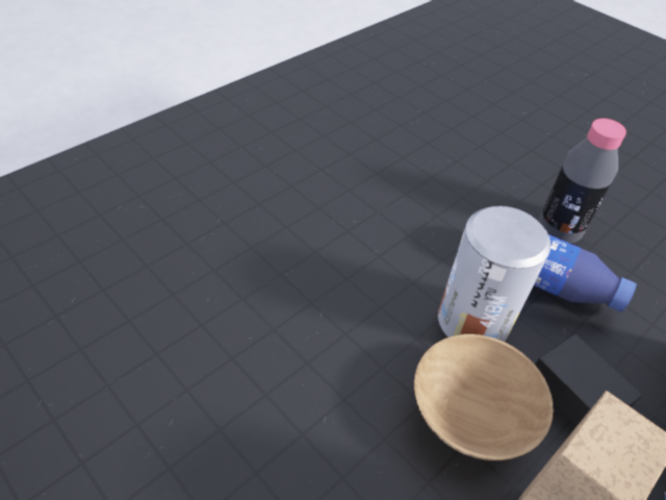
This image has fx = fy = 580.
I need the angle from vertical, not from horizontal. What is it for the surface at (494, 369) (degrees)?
43°.

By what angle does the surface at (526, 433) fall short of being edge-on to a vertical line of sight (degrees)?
40°.

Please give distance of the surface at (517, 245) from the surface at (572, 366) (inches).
4.8 inches.

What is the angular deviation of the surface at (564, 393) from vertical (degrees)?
0°.

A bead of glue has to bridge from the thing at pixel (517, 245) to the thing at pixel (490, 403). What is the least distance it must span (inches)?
0.3 inches.

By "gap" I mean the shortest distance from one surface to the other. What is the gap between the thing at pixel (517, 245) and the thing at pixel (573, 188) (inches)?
4.8 inches.

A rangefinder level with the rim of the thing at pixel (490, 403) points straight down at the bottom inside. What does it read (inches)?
1.4 inches.

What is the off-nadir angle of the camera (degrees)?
43°.

